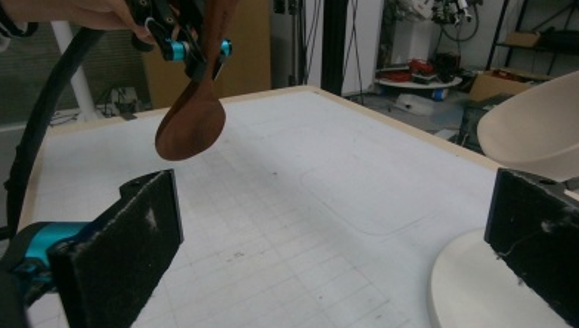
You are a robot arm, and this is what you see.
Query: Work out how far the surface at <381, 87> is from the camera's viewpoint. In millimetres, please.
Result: 2833 millimeters
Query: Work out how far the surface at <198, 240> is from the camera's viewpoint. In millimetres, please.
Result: 305 millimeters
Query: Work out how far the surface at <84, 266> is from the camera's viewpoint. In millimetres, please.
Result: 55 millimeters
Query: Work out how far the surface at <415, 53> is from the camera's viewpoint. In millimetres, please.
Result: 2830 millimeters
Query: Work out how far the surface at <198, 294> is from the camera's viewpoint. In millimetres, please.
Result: 250 millimeters
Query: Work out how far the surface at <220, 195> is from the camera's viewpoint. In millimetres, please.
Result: 369 millimeters
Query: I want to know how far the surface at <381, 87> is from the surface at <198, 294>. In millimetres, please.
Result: 2841 millimeters
